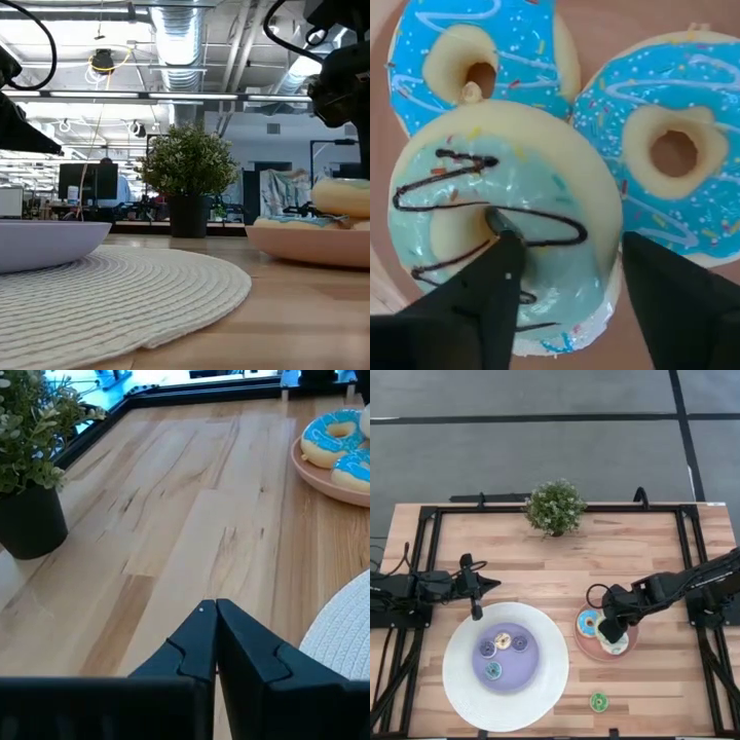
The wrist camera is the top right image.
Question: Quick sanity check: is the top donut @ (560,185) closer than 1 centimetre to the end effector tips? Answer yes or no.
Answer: No.

